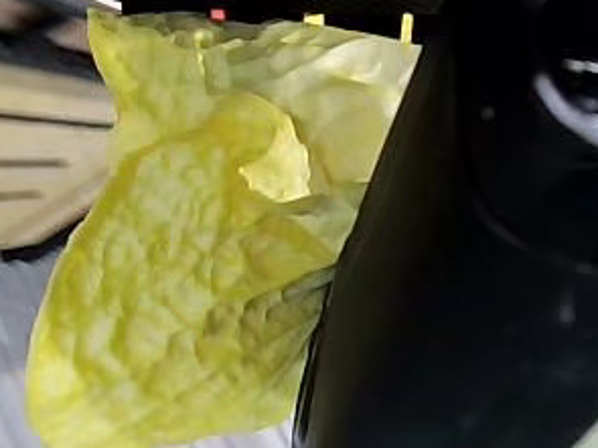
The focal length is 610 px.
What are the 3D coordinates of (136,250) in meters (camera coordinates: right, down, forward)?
(-0.024, 0.004, 0.093)

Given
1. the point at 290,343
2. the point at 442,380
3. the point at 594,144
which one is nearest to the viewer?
the point at 594,144

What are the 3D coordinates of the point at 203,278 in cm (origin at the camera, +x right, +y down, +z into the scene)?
(-1.3, 0.8, 9.0)

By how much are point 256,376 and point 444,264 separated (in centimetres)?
4.4

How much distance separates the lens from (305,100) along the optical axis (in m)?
0.09

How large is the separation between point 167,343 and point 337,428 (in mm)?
29

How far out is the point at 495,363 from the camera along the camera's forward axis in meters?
0.07

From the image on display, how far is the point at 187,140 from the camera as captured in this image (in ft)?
0.30

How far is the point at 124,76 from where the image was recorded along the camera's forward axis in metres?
0.09

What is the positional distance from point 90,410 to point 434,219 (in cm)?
6.8

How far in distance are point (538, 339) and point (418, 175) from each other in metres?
0.02

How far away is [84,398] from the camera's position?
0.10 meters

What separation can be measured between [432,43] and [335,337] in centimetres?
3.8

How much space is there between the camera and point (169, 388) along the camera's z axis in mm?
98

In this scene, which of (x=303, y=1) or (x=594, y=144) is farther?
(x=303, y=1)

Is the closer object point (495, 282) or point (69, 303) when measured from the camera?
point (495, 282)

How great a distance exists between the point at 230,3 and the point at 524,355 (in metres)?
0.06

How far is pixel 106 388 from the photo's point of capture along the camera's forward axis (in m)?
0.10

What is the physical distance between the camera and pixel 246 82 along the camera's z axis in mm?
90

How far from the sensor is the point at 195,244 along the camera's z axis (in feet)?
0.29

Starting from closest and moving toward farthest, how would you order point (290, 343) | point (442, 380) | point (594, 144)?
point (594, 144) < point (442, 380) < point (290, 343)

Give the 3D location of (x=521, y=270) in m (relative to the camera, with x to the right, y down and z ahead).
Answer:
(0.021, 0.004, 0.057)
